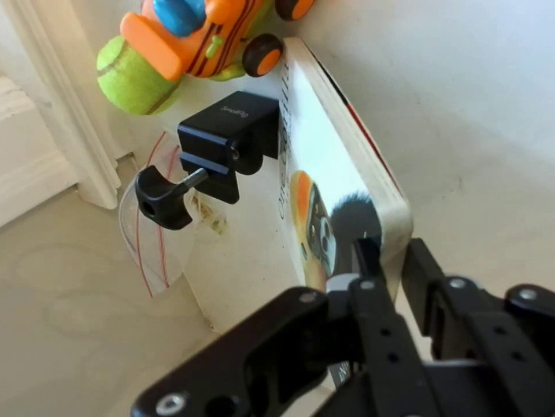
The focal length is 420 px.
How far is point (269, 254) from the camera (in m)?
0.47
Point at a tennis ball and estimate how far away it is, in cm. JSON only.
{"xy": [133, 80], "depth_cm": 33.3}
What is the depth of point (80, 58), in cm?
42.6
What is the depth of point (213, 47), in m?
0.26
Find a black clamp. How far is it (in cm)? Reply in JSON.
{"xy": [228, 135], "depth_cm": 28.4}
